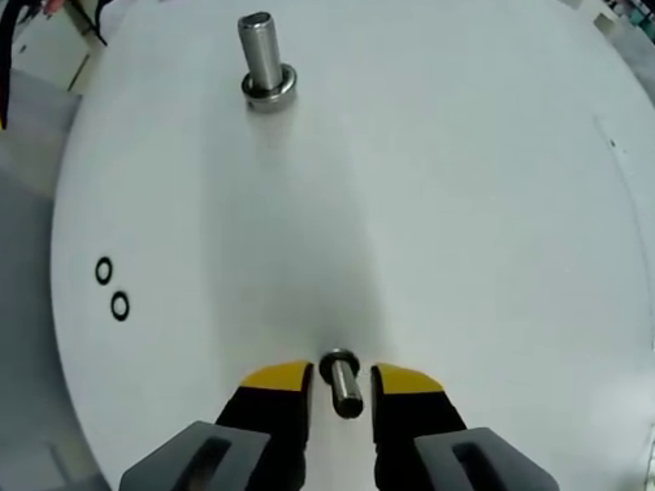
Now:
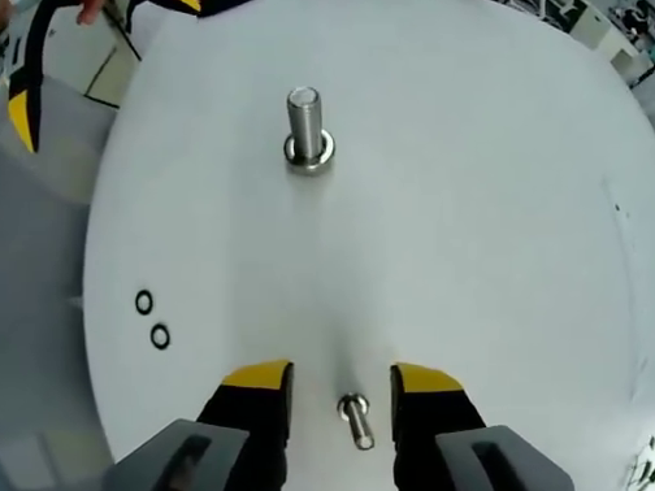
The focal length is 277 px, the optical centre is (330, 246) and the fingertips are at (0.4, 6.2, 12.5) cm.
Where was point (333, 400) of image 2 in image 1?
[316, 364]
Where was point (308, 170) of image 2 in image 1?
[270, 103]
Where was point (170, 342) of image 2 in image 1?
[129, 311]
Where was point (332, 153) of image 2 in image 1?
[293, 83]
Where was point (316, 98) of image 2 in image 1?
[267, 18]
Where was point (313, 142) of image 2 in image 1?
[272, 71]
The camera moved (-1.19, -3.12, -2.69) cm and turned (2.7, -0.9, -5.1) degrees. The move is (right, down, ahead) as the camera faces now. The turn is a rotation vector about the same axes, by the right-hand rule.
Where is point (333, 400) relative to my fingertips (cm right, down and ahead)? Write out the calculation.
Match in image 1: (316, 364)
Lens distortion: too large to triangulate
Depth ≈ 15.3 cm
Right of the camera ≈ 0.2 cm
Down from the camera ≈ 9.6 cm
Offset = (right, down, depth) − fingertips = (0.2, 9.6, 15.3) − (0.4, 6.2, 12.5) = (-0.2, 3.4, 2.8) cm
Is that point where the fingertips would close? no
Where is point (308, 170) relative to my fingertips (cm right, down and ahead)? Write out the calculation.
Match in image 1: (270, 103)
Lens distortion: too large to triangulate
Depth ≈ 18.1 cm
Right of the camera = (x − centre x) × depth ÷ focal length = (308 − 330) × 18.1 ÷ 277 = -1.4 cm
Down from the camera = (y − centre y) × depth ÷ focal length = (170 − 246) × 18.1 ÷ 277 = -5.0 cm
Offset = (right, down, depth) − fingertips = (-1.4, -5.0, 18.1) − (0.4, 6.2, 12.5) = (-1.8, -11.2, 5.6) cm
Is that point where the fingertips would close? no
